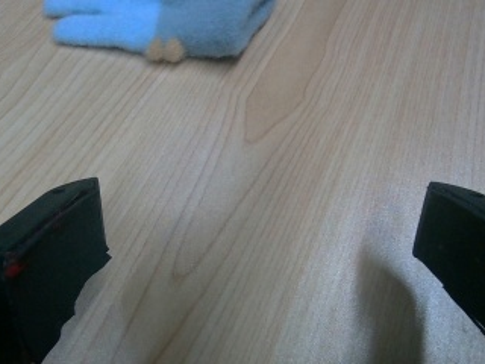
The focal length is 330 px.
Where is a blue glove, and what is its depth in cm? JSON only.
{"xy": [158, 23], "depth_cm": 15.8}
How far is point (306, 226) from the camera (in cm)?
11.2
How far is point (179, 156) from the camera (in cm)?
13.0
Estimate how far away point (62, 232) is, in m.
0.070
